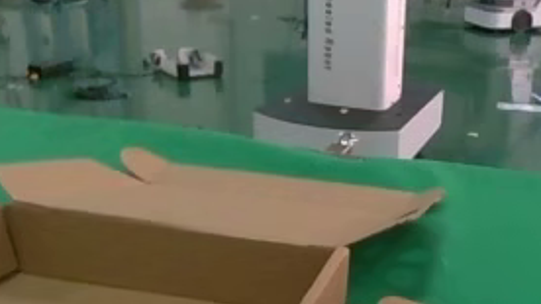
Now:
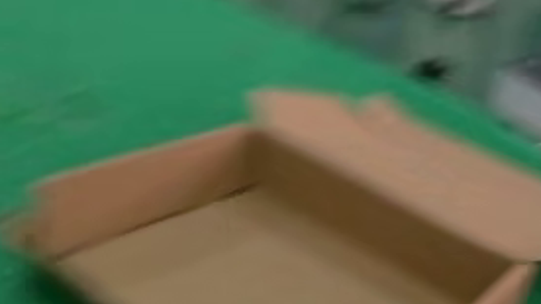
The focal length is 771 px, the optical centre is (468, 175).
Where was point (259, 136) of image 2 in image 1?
[14, 207]
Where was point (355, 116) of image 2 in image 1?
[119, 171]
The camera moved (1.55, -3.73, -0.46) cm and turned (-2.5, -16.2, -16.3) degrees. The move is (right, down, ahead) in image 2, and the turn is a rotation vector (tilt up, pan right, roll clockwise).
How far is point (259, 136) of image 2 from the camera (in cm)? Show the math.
In image 1: (14, 207)
Lens distortion: too large to triangulate
Depth by eye ≈ 58.9 cm
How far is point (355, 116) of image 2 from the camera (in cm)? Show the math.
In image 1: (119, 171)
Lens distortion: small
Without the rotation = (119, 171) rotated by (2.5, 16.2, 16.3) degrees = (372, 78)
Disparity in y = 78 − 116 = -38 px
Pixels from centre = 78 − 175 = -97 px
Depth = (focal length × move down − pixels from centre × move ahead) ÷ disparity = (771 × (-3.73) − (-97) × (-0.46)) ÷ (-38) = (-2875.83 − 44.62) ÷ (-38) = -2920.45 ÷ (-38) = 76.9 cm
